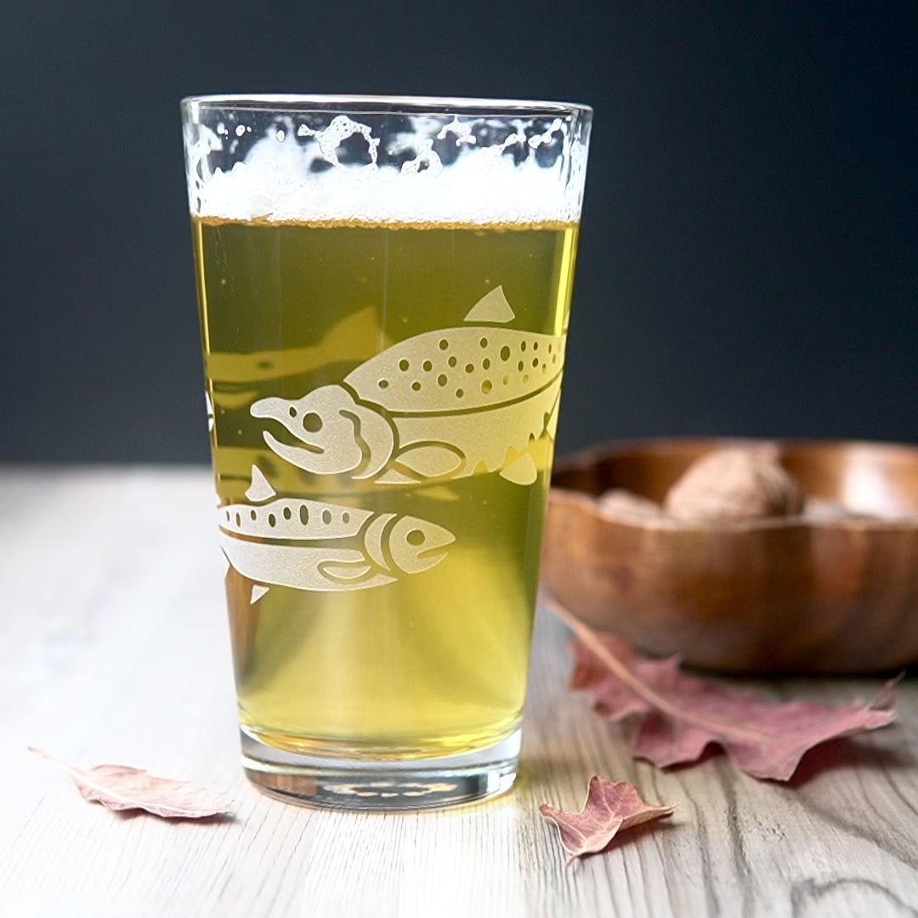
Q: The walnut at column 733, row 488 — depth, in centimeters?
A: roughly 62.4 cm
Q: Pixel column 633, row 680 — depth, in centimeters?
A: roughly 57.4 cm
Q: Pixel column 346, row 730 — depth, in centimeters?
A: roughly 48.3 cm
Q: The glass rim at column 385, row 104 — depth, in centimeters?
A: roughly 45.9 cm
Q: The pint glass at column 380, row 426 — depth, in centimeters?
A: roughly 46.9 cm
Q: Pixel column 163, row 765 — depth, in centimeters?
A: roughly 52.9 cm
